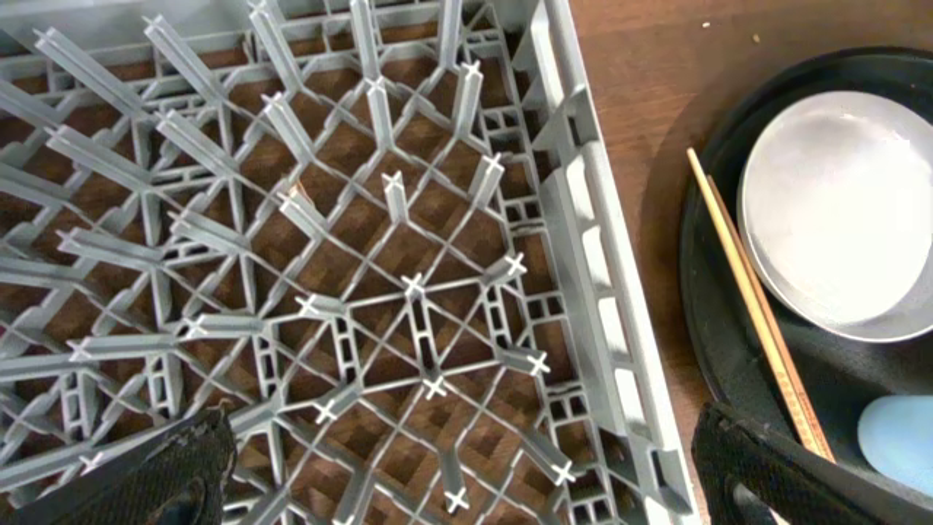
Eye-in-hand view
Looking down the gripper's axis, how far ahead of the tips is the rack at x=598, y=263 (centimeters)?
The rack at x=598, y=263 is 17.6 centimeters ahead.
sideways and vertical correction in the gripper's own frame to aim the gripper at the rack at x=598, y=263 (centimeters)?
In the end effector's frame, pointing the fingers straight at the rack at x=598, y=263 calls for a shift of 7.6 centimeters to the right and 4.8 centimeters down.
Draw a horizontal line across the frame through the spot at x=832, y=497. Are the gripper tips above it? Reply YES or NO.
YES.
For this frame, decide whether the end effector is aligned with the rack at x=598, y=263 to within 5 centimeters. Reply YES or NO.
NO.
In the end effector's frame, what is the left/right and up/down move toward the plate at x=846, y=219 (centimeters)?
The gripper should go 29.1 centimeters to the right and 5.6 centimeters down.
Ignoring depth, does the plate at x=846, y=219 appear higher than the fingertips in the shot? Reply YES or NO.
YES.
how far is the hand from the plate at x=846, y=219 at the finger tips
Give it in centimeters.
That's about 40.1 centimeters.
